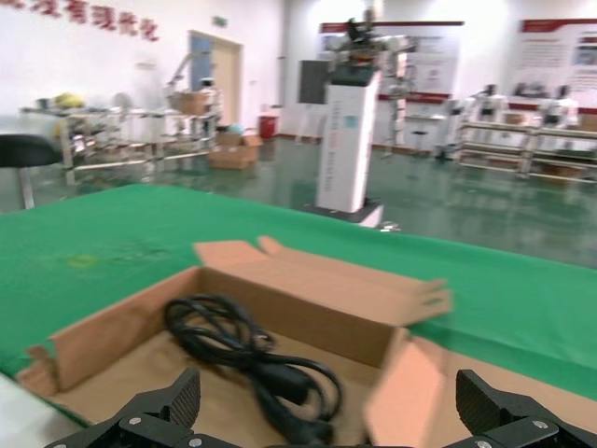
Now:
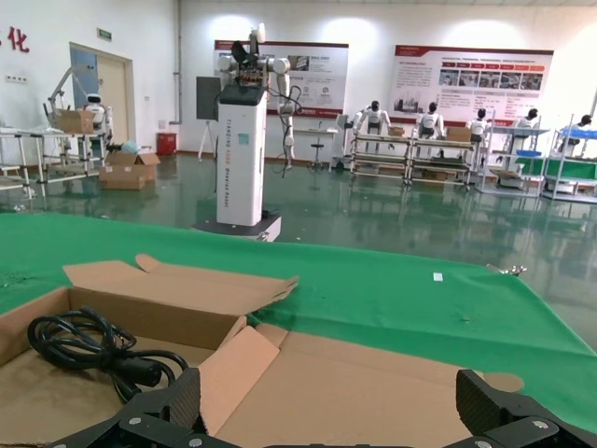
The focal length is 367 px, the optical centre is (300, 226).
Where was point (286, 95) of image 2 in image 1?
[398, 76]
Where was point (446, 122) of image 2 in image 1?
[579, 109]
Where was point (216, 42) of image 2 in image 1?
[323, 25]
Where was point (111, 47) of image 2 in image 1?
[226, 33]
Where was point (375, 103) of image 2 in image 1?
[491, 86]
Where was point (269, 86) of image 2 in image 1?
[380, 66]
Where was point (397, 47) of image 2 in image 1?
[525, 22]
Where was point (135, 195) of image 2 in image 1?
[237, 174]
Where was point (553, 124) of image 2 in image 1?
out of view
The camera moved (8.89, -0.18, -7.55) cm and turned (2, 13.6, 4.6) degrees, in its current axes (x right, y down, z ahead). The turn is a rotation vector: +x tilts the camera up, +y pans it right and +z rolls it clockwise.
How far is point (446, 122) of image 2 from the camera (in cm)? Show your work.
Match in image 1: (579, 109)
Lens distortion: small
Without the rotation = (579, 109) rotated by (-2, -13.6, -4.6) degrees = (451, 121)
Shift in x = 451 - 446 = 5 px, too small to triangulate
Depth by eye: about 619.9 cm
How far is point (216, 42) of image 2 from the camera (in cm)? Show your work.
Match in image 1: (323, 25)
Lens distortion: small
Without the rotation = (323, 25) rotated by (-2, -13.6, -4.6) degrees = (220, 40)
Shift in x = 220 - 216 = 4 px, too small to triangulate
Depth by eye: about 660.6 cm
